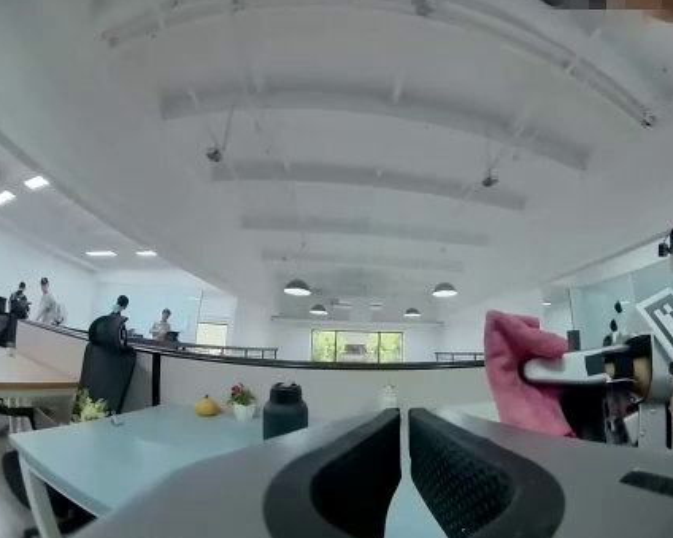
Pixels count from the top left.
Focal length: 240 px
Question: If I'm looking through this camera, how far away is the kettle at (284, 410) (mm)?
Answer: 629 mm

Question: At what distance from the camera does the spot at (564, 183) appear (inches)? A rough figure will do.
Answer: 103 in

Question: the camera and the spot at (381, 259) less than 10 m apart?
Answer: yes

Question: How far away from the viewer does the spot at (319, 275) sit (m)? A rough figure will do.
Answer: 7.09 m

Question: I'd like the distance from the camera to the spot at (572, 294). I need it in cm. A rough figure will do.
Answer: 346 cm

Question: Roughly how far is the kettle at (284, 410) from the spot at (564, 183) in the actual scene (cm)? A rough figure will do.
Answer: 457 cm

